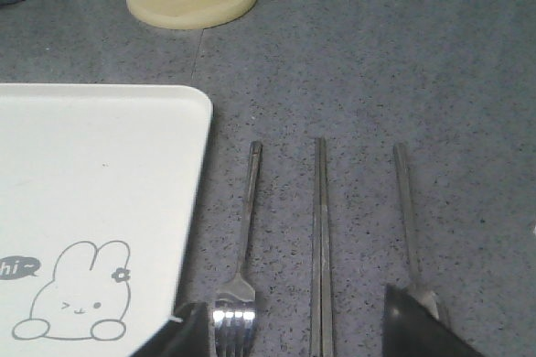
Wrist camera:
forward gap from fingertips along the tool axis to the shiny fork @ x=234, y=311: 6 inches
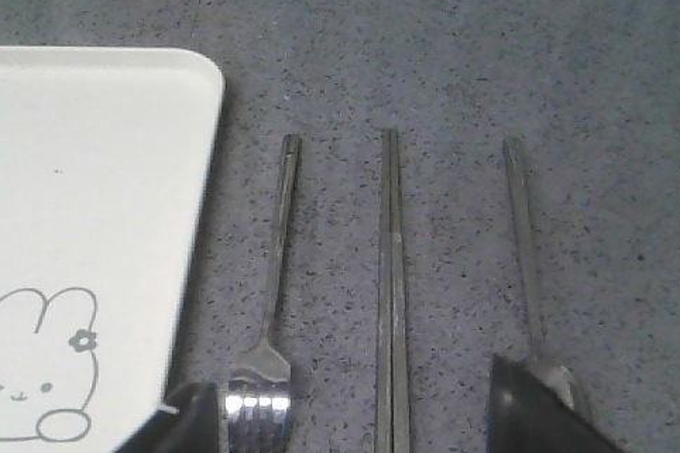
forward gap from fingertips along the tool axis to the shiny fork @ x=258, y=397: 5 inches
